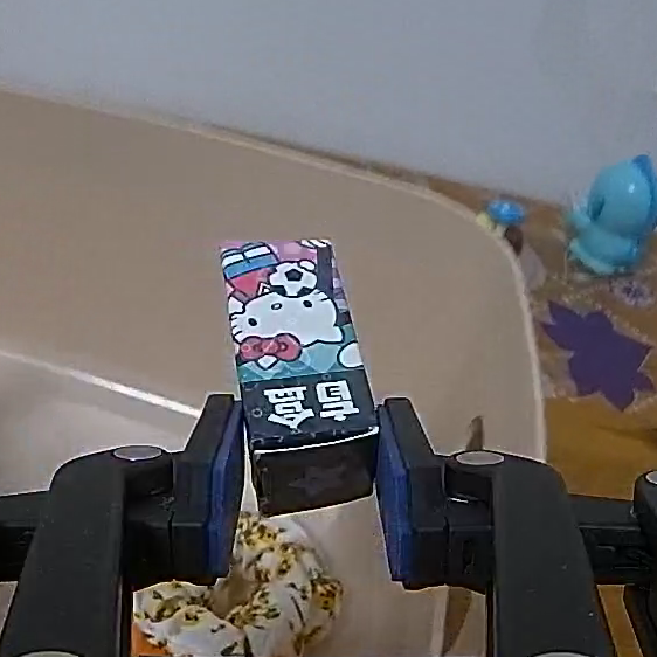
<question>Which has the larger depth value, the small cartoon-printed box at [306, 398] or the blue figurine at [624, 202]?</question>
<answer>blue figurine</answer>
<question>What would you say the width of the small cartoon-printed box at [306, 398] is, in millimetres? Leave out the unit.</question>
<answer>20</answer>
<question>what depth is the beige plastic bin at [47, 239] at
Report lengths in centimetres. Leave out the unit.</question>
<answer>31.8</answer>
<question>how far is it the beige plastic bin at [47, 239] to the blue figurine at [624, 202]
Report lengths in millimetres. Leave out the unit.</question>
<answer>311</answer>
